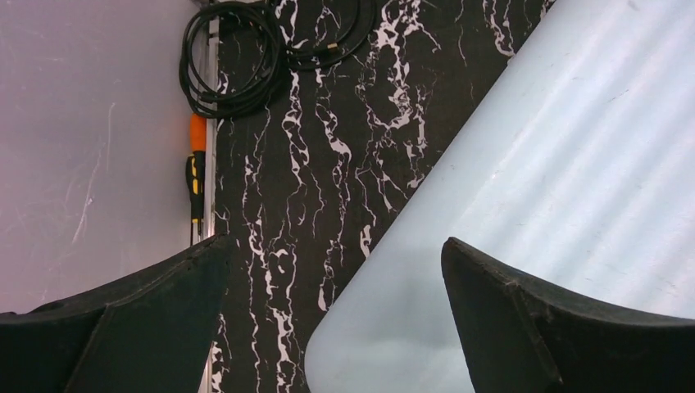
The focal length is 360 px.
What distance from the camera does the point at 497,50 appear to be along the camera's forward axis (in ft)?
1.357

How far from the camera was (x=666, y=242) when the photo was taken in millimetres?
152

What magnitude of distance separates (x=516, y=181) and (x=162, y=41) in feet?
1.655

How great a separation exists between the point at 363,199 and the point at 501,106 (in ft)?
0.837

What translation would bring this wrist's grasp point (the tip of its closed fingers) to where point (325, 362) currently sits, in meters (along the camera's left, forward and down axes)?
(0.006, 0.037, 0.068)

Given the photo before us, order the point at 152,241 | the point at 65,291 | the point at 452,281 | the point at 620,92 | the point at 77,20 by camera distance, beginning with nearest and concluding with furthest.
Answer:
the point at 452,281 → the point at 620,92 → the point at 65,291 → the point at 77,20 → the point at 152,241

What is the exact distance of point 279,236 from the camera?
1.470ft

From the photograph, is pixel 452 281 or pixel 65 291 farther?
pixel 65 291

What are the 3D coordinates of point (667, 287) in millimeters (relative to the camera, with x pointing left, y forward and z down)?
(-139, 149, 37)

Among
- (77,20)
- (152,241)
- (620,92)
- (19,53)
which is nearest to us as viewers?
(620,92)

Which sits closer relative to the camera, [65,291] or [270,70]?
[65,291]

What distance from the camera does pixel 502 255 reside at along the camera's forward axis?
0.554 ft

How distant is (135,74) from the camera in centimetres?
43.8

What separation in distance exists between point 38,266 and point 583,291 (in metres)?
0.415

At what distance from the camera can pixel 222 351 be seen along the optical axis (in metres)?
0.446

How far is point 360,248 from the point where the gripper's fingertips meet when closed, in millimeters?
276

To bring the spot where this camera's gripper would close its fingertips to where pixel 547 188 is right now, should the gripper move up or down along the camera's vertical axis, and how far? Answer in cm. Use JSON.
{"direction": "up", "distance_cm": 2.3}

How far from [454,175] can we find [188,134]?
0.463 meters

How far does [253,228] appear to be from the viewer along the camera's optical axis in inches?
18.04

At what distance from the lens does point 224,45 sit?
51.1cm

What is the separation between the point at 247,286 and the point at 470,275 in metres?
0.378

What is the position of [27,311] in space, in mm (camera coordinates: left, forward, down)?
(275, 306, 98)

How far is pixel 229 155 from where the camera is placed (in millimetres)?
482

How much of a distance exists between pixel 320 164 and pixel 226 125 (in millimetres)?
150

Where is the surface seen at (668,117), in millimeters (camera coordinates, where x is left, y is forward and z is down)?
(-149, 159, -38)

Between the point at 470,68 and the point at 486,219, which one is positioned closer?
the point at 486,219

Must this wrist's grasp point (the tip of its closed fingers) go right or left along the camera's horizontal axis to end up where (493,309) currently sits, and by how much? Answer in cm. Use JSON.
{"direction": "right", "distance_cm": 4.6}
